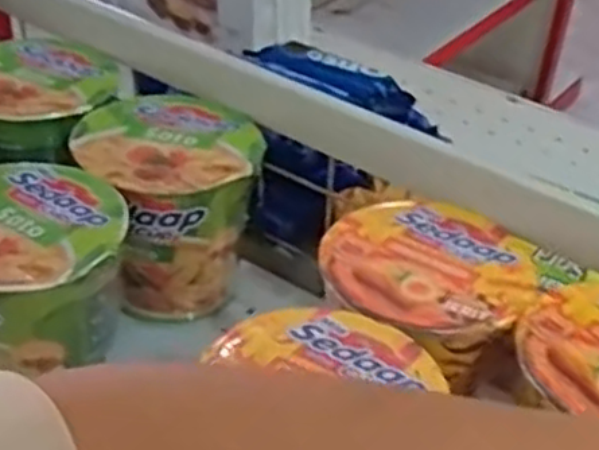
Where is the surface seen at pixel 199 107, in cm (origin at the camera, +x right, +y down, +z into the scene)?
(-6.2, -7.1, 57.6)

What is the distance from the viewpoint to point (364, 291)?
43.5 cm

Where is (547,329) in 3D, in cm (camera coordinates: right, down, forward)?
(11.7, 5.0, 41.6)

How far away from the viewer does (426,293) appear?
436mm

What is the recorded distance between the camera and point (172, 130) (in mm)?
545

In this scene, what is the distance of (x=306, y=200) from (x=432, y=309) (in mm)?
210

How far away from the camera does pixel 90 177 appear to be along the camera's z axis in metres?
0.50

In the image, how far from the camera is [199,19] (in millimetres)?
820

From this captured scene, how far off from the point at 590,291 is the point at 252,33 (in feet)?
1.45

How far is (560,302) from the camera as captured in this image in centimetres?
43.4

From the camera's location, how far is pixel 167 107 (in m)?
0.57

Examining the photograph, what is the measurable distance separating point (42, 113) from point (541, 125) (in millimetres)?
429

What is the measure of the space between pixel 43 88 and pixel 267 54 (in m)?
0.19

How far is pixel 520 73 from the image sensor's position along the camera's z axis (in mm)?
2634

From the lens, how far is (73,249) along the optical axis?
17.37 inches

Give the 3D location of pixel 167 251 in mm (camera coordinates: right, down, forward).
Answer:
(-76, 17, 522)
